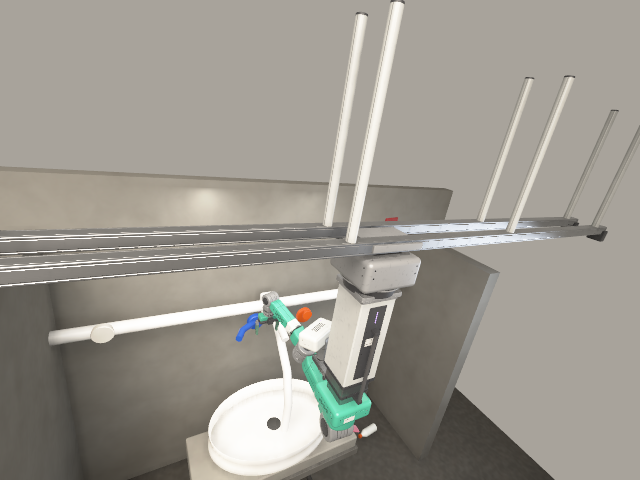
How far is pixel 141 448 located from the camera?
92.32 inches

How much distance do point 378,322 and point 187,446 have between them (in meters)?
1.75

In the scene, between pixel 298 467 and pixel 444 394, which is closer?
pixel 298 467

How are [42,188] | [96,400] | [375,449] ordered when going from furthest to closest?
[375,449]
[96,400]
[42,188]

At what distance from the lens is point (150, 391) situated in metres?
2.19

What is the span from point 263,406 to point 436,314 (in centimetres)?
156.2

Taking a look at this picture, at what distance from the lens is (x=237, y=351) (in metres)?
2.42

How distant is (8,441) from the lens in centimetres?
111.5

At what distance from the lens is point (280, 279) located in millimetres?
2353

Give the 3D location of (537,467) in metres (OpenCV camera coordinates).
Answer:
(2.089, 2.185, 2.987)

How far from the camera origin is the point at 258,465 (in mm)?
1886

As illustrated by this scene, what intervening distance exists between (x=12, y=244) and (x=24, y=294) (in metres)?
0.97

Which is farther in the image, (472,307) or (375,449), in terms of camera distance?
(375,449)

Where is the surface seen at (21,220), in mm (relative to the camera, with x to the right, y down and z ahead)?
(-1438, -94, 1499)

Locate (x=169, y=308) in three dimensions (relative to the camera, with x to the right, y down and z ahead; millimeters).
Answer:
(-979, 446, 2024)

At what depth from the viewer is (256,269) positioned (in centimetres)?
222.0

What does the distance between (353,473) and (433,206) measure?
2445 mm

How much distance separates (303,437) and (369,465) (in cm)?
103.5

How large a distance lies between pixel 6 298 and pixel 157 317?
30.38 inches

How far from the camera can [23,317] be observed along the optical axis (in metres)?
1.31

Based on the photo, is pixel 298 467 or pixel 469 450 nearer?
pixel 298 467

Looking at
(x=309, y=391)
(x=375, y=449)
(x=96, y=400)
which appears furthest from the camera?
(x=375, y=449)

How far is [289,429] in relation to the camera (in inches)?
86.85
